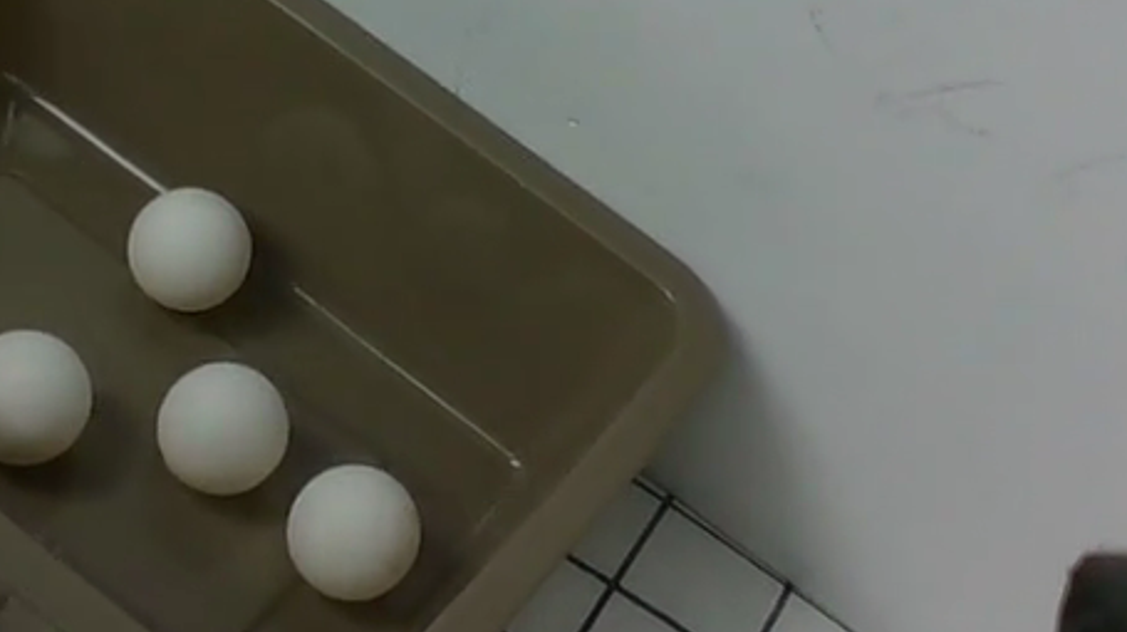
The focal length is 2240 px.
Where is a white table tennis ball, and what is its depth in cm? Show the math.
Pixel: (352, 511)
Edges: (307, 579), (399, 487)
Span in pixels = √((399 − 307)² + (579 − 487)²) = 130 px
True span ≈ 3.8 cm
Depth = focal length × true span ÷ span in pixels = 2240 × 3.8 ÷ 130 = 65.5 cm
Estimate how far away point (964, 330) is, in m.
0.646
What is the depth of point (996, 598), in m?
0.692
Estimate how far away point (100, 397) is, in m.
0.705
